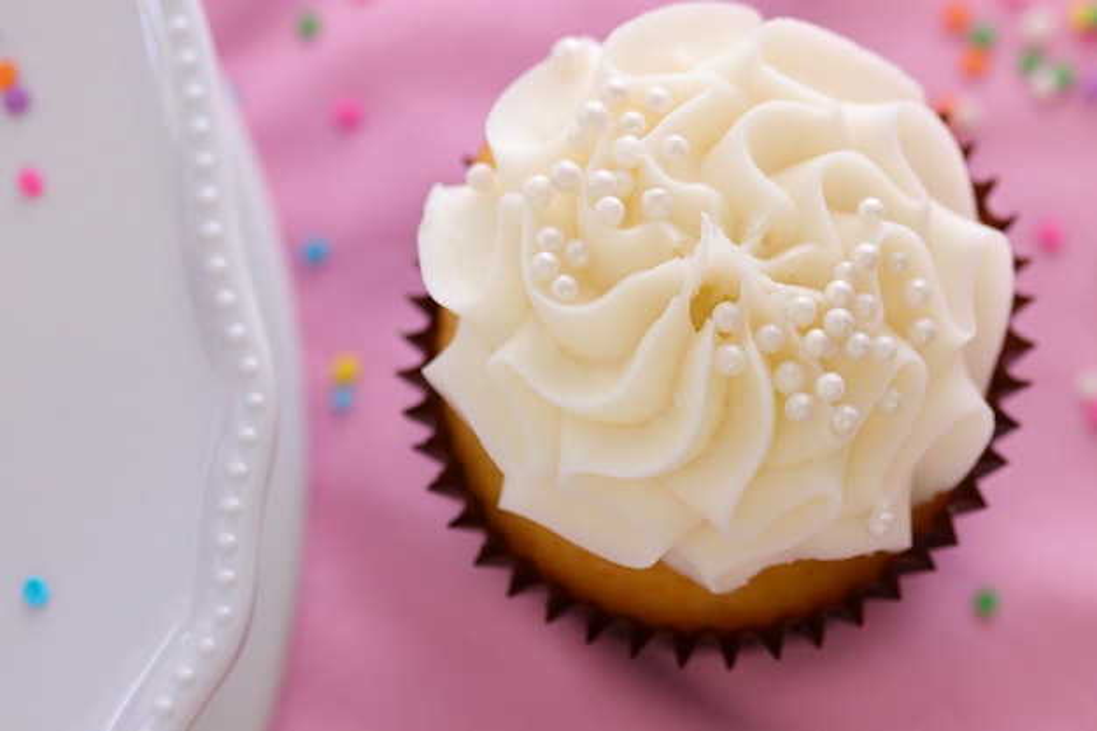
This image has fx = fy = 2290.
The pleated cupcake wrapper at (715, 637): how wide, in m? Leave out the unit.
0.063
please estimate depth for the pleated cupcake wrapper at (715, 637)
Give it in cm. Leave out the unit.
25.5
